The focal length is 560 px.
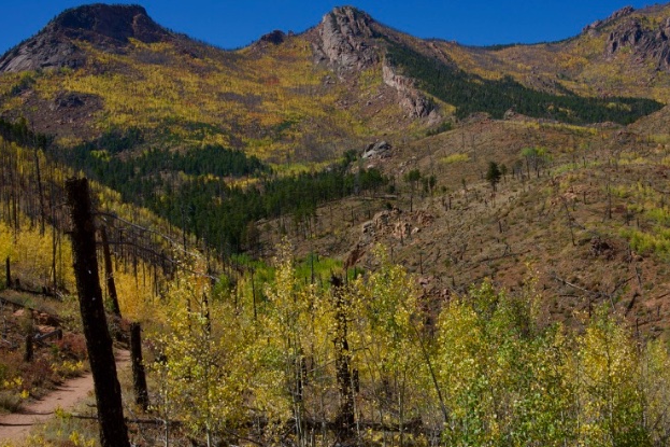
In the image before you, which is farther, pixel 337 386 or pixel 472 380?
pixel 337 386

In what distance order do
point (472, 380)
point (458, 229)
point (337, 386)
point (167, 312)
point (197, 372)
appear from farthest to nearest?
1. point (458, 229)
2. point (337, 386)
3. point (167, 312)
4. point (197, 372)
5. point (472, 380)

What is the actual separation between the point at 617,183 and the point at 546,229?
46.1 ft

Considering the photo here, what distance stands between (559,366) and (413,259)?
49337 mm

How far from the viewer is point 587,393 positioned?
46.2 feet

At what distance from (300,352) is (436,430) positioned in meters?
5.70

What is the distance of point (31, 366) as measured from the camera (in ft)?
76.5

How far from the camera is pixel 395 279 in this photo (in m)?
19.7

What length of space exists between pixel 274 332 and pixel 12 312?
2181 centimetres

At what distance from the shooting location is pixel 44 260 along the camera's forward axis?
5418 cm

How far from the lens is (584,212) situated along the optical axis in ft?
187

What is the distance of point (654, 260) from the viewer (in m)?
46.2

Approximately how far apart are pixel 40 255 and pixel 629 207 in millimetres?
58155

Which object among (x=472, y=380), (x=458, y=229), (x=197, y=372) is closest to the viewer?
(x=472, y=380)

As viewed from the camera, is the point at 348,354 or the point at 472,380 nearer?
the point at 472,380

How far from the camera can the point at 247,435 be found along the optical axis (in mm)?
16130

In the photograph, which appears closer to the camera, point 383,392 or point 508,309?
point 508,309

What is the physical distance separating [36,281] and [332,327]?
3762 cm

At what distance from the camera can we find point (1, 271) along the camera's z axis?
47668 millimetres

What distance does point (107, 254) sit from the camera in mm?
14343

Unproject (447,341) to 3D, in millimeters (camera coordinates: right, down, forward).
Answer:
(4318, 4500, 20727)

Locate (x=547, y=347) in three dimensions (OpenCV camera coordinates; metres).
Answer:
(6.27, 3.64, 15.72)

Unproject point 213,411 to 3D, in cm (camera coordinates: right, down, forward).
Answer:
(-289, 459, 1394)
